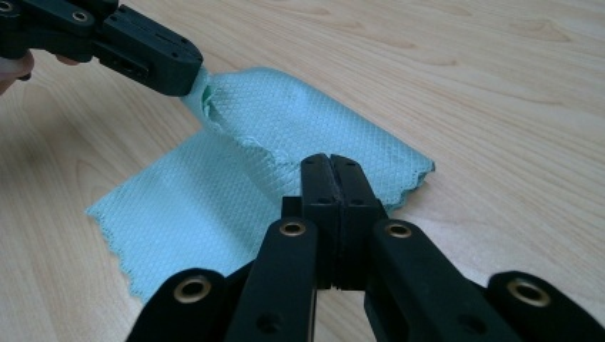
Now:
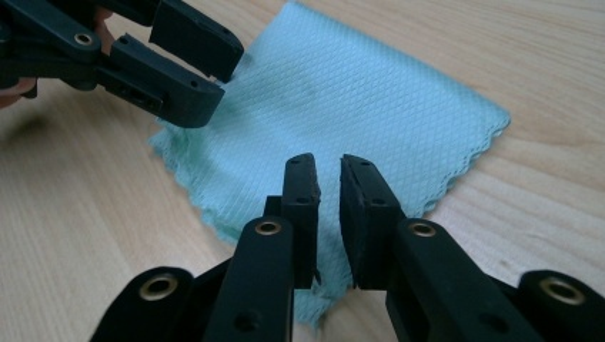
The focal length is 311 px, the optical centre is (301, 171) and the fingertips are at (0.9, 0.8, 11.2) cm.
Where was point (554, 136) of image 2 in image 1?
[442, 213]
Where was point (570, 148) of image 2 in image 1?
[453, 227]
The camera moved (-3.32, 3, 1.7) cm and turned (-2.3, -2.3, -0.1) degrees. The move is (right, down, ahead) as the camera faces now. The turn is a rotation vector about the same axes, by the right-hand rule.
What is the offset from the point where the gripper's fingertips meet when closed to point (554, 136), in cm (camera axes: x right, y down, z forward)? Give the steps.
Same point in image 1: (442, 213)
Lens distortion: small
Corrected for the turn = (442, 213) rotated by (2.3, 2.3, 0.1) degrees = (457, 201)
Disparity in x = 457 − 554 = -97 px
Pixels from centre = 457 − 301 = 156 px
Depth = (focal length × move right − pixels from centre × move ahead) / disparity = (311 × (-3.32) − 156 × 1.7) / (-97) = (-1032.52 − 265.2) / (-97) = -1297.72 / (-97) = 13.4 cm
Right of the camera ≈ 11.1 cm
Down from the camera ≈ -1.6 cm
Offset = (right, down, depth) − fingertips = (11.1, -1.6, 13.4) − (0.9, 0.8, 11.2) = (10.2, -2.4, 2.2) cm
Between the fingers? no
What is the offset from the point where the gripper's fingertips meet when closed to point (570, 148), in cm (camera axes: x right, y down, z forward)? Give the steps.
Same point in image 1: (453, 227)
Lens distortion: small
Corrected for the turn = (453, 227) rotated by (2.3, 2.3, 0.1) degrees = (468, 215)
Disparity in x = 468 − 570 = -102 px
Pixels from centre = 468 − 301 = 167 px
Depth = (focal length × move right − pixels from centre × move ahead) / disparity = (311 × (-3.32) − 167 × 1.7) / (-102) = (-1032.52 − 283.9) / (-102) = -1316.42 / (-102) = 12.9 cm
Right of the camera = (x − centre x) × depth / focal length = (570 − 301) × 12.9 / 311 = 11.2 cm
Down from the camera = (y − centre y) × depth / focal length = (148 − 171) × 12.9 / 311 = -1.0 cm
Offset = (right, down, depth) − fingertips = (11.2, -1.0, 12.9) − (0.9, 0.8, 11.2) = (10.3, -1.8, 1.7) cm
Between the fingers? no
